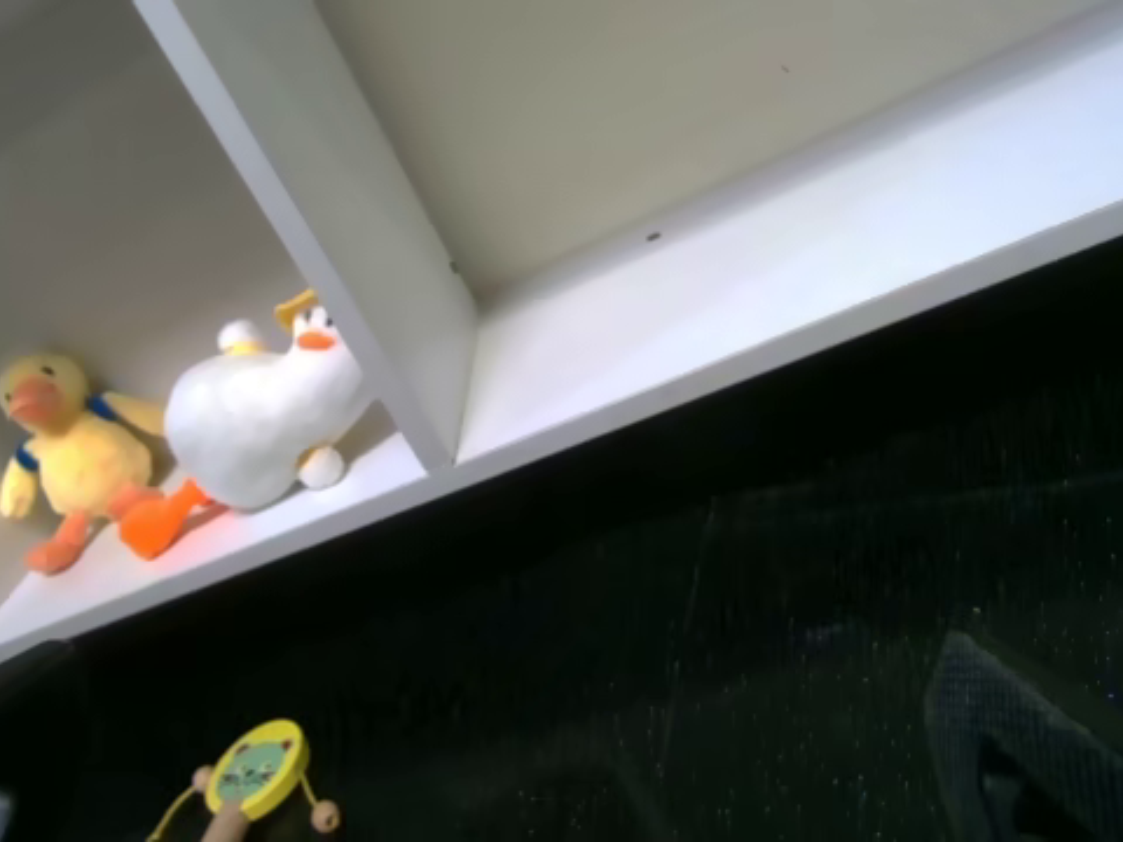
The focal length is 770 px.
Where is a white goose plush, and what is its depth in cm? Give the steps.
Location: (253, 410)
Endpoints: (203, 363), (263, 506)
Size in pixels = √((263 − 203)² + (506 − 363)²) = 155 px
Physical size ≈ 7.5 cm
Depth = focal length × physical size ÷ size in pixels = 770 × 7.5 ÷ 155 = 37.3 cm
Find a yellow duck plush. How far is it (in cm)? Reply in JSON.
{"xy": [61, 457], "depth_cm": 47.0}
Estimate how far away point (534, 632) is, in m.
0.352
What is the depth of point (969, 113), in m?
0.367
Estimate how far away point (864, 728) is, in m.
0.241
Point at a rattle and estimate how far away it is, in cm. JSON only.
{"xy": [256, 773], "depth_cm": 35.2}
